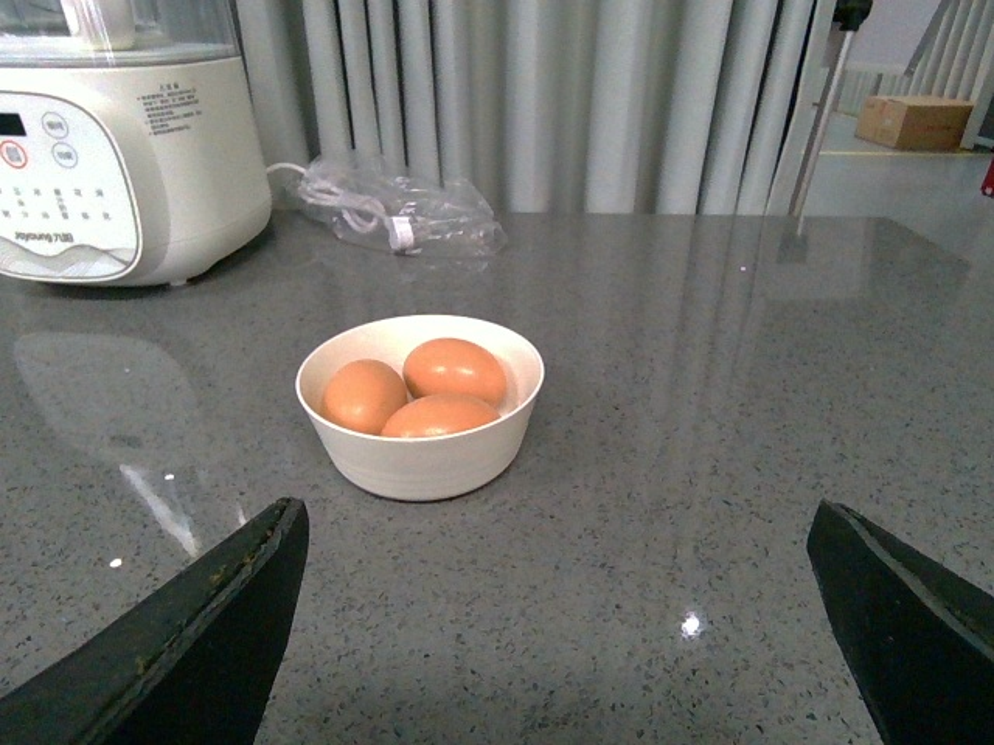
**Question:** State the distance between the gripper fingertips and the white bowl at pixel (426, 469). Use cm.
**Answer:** around 16.9cm

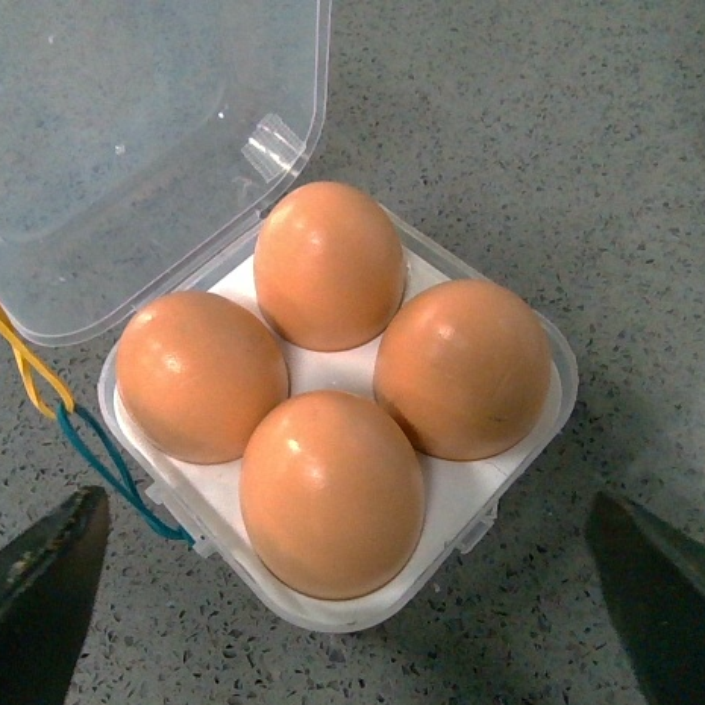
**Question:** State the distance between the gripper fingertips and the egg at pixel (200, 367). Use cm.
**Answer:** around 5.2cm

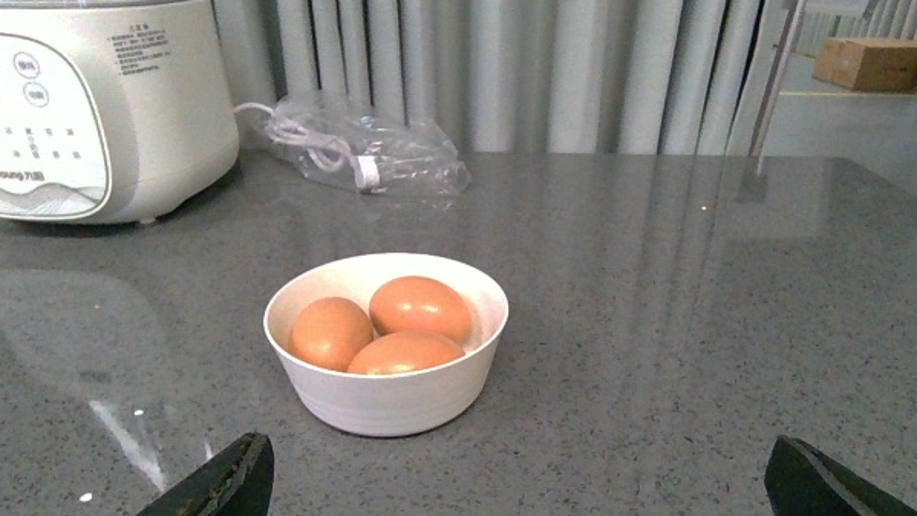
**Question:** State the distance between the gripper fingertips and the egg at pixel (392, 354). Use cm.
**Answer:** around 17.5cm

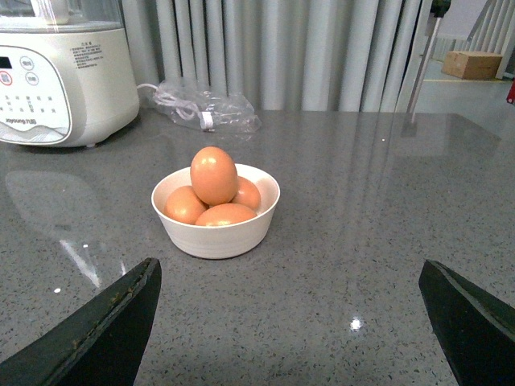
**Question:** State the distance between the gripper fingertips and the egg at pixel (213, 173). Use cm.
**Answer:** around 18.9cm

